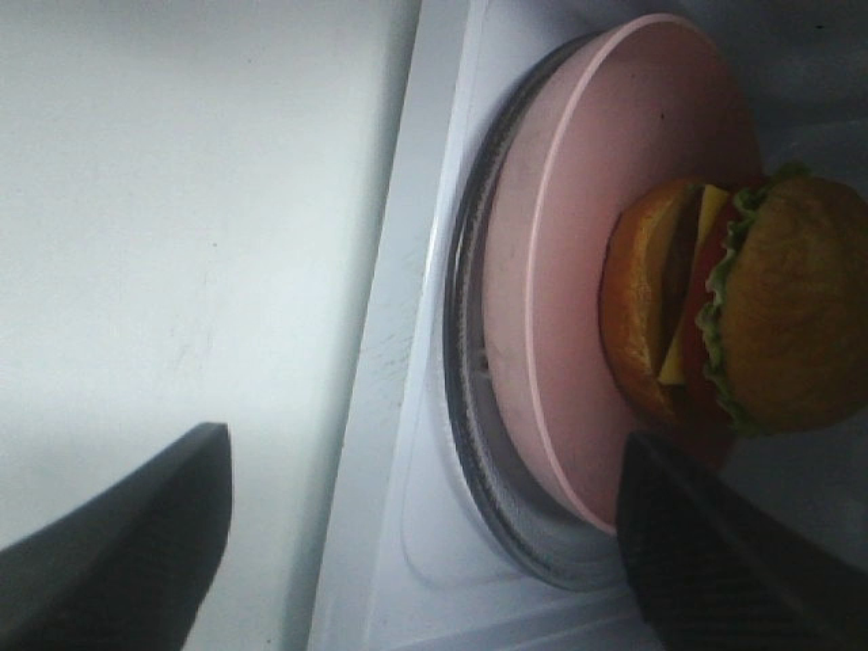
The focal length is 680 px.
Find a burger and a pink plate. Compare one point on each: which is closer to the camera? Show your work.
Burger: pixel (734, 290), depth ~ 24.2 cm
Pink plate: pixel (643, 109), depth ~ 29.6 cm
Compare the depths: 24.2 < 29.6
Closer: burger
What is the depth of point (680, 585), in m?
0.10
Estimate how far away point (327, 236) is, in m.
0.25
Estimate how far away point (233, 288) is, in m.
0.23
